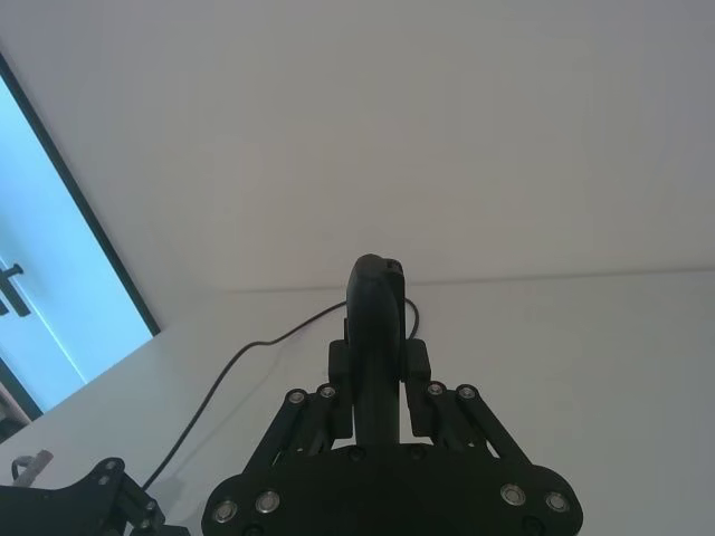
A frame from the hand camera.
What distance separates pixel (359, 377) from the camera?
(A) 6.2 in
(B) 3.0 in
A

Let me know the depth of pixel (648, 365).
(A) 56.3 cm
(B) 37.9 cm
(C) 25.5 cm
B

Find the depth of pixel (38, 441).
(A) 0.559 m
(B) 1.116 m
A

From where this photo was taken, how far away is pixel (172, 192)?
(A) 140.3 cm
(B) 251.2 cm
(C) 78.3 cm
C

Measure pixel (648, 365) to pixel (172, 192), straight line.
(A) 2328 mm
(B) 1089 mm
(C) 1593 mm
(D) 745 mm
D

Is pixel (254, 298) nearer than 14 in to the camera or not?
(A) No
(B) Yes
A

